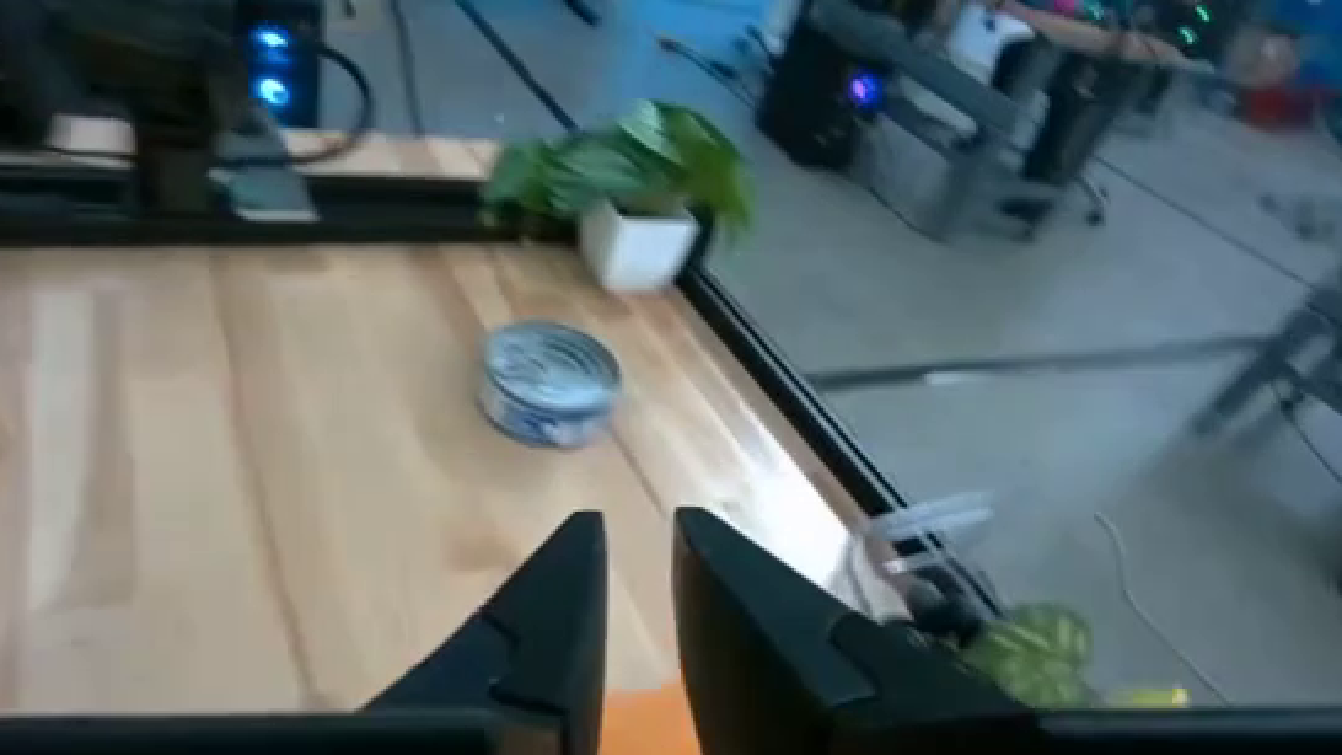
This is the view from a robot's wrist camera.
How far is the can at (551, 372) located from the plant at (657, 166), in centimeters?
Around 17.6 cm, point to point.
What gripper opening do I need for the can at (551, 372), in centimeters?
About 8.1 cm.
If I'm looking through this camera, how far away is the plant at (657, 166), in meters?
The plant at (657, 166) sits about 0.554 m away.
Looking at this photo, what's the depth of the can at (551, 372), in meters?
Depth: 0.485 m.
